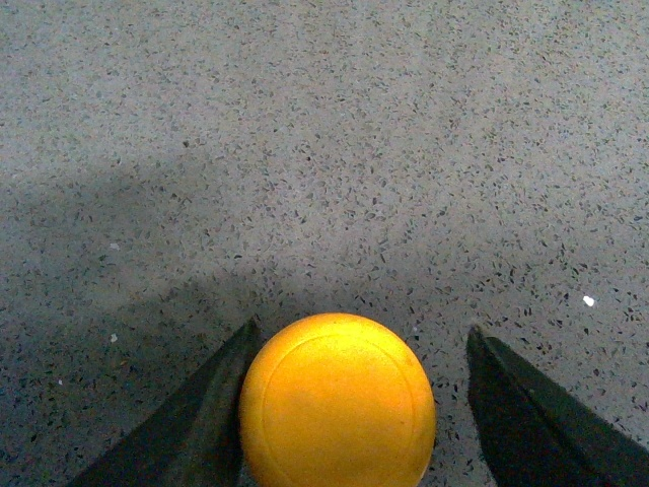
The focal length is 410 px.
Give me the depth of the spot at (576, 439).
64 mm
When you look at this picture and think about how far things are from the camera, which would you say is nearer, the spot at (570, 220) or the spot at (234, 453)?
the spot at (234, 453)
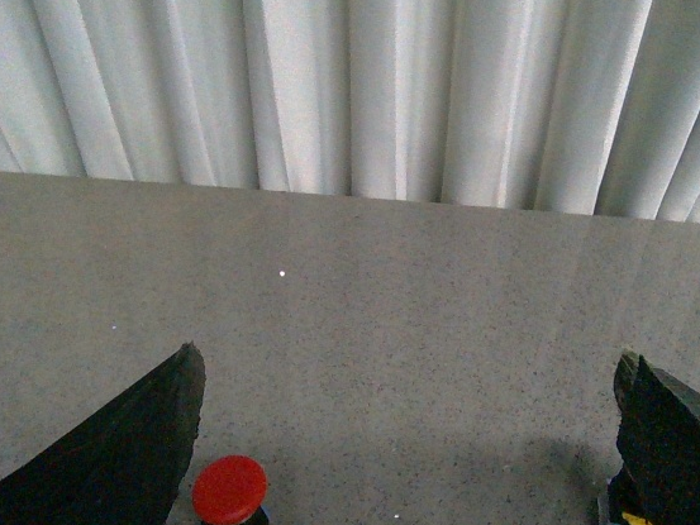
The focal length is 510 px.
Give me the depth of the spot at (110, 352).
450 mm
When you look at this picture and think about how far things are from the camera, which would you say is nearer, the spot at (650, 329) or the spot at (452, 81)?
the spot at (650, 329)
